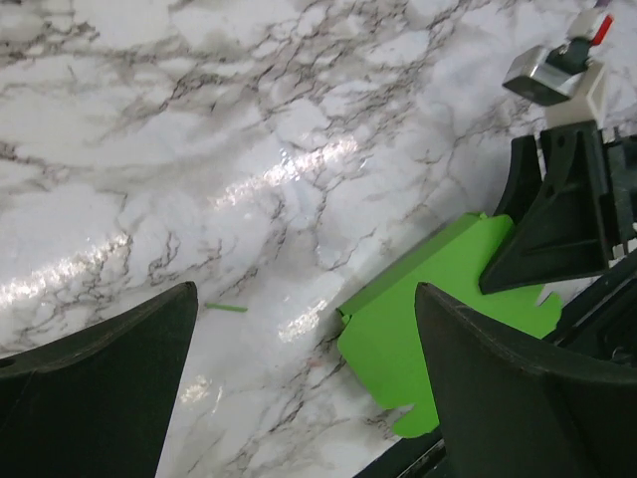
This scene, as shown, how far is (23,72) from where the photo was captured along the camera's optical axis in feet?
0.743

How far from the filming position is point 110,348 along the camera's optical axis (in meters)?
0.089

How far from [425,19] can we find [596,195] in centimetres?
21.7

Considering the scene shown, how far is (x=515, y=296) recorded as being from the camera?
0.294m

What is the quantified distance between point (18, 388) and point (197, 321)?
0.196 metres

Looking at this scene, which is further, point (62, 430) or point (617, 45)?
point (617, 45)

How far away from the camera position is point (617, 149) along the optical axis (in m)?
0.249

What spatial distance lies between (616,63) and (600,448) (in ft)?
1.888

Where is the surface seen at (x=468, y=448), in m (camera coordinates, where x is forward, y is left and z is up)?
(0.098, -0.037, -0.052)

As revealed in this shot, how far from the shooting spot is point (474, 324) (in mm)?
100

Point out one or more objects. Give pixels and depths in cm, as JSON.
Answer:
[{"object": "box", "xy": [393, 334], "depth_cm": 27.5}, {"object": "small green scrap", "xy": [226, 308], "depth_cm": 26.2}]

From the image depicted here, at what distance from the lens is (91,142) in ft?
0.779

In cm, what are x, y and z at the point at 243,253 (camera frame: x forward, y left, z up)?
(26.9, 5.4, -0.7)

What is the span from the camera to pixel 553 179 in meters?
0.261

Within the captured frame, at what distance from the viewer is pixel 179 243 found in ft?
0.831

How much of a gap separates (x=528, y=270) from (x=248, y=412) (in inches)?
8.63

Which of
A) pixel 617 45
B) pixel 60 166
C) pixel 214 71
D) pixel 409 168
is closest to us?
pixel 60 166

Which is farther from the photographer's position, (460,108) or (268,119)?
(460,108)
